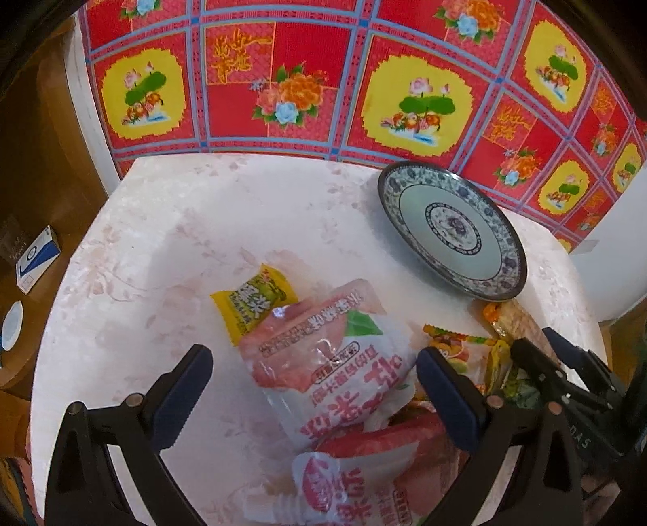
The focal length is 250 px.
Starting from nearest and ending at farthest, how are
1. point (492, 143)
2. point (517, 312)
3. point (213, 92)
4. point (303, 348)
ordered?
point (303, 348) → point (517, 312) → point (213, 92) → point (492, 143)

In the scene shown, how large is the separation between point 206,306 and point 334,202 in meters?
0.133

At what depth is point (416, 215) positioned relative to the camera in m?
0.208

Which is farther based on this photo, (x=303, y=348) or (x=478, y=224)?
(x=478, y=224)

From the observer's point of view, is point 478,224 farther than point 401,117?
Yes

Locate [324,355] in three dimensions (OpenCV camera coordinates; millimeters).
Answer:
(5, 35, 104)

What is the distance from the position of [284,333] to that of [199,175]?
0.181 meters

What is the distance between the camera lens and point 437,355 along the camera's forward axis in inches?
3.72

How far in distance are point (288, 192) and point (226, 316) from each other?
123 mm

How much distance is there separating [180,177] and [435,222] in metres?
0.246

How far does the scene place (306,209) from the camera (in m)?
0.196

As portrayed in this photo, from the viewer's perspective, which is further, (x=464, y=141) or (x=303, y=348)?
(x=464, y=141)

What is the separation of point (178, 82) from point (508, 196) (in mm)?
433

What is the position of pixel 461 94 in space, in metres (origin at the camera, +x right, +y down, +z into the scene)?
(0.149, -0.181, 0.164)

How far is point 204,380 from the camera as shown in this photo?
0.094 meters

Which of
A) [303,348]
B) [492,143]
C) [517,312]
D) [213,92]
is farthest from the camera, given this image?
[492,143]

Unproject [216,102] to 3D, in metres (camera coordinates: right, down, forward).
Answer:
(-0.097, -0.174, 0.190)

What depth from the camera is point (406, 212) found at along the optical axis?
0.206 meters

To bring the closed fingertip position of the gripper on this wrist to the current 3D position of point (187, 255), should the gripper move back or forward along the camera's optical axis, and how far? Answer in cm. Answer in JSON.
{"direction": "forward", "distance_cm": 2.8}

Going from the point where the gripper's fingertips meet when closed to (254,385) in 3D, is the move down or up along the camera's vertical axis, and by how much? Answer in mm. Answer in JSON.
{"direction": "down", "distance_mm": 25}

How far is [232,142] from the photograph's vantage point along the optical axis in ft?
0.763

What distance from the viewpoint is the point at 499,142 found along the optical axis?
19.7 cm

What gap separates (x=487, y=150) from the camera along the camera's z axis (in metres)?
0.212

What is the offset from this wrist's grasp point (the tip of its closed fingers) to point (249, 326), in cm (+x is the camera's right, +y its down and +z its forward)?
(-3.4, -0.7, -0.2)

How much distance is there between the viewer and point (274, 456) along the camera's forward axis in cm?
10.3

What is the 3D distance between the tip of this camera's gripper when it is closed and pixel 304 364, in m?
0.030

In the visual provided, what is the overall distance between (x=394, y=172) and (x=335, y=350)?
0.197 meters
